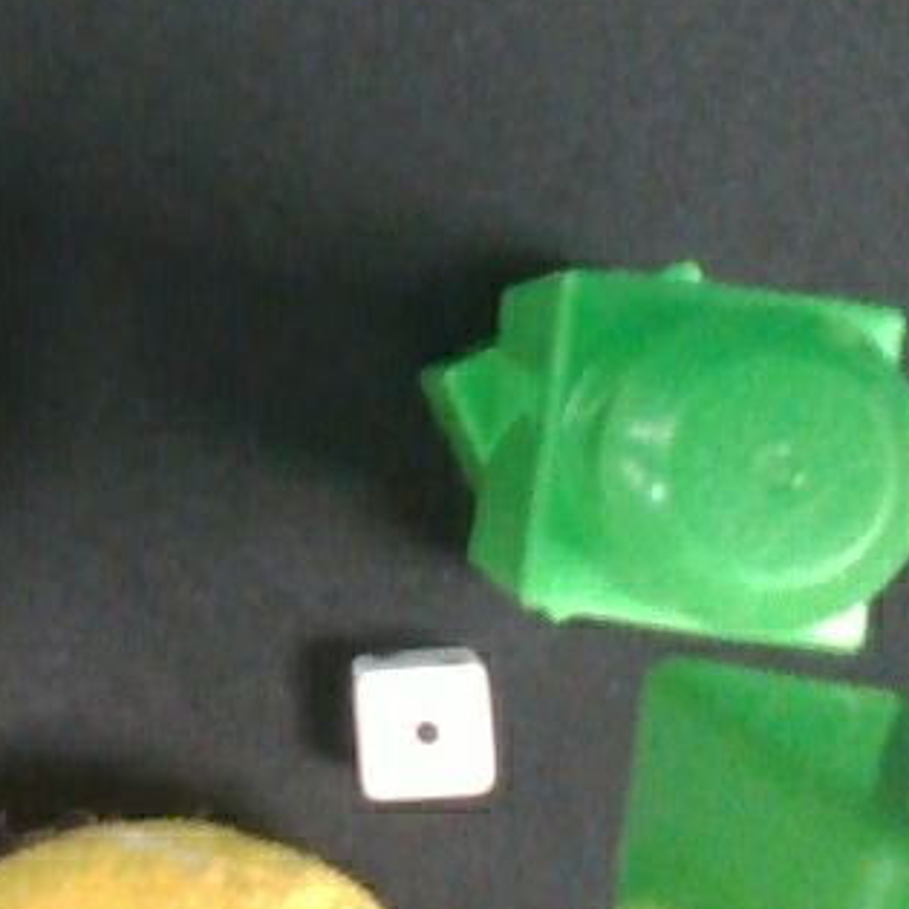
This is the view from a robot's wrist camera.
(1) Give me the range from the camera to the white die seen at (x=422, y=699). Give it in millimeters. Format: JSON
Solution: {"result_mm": 218}
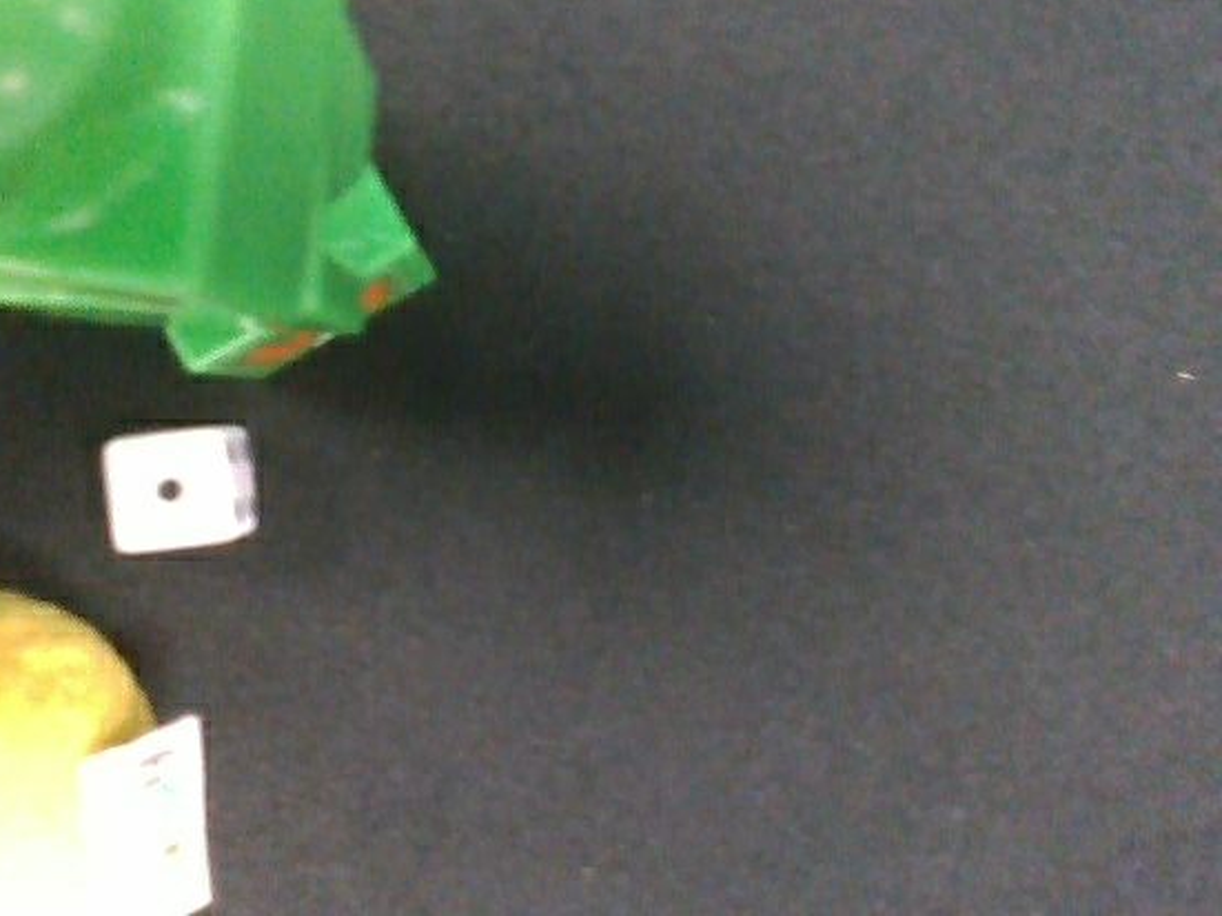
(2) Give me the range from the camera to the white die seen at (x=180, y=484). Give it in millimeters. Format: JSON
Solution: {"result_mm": 182}
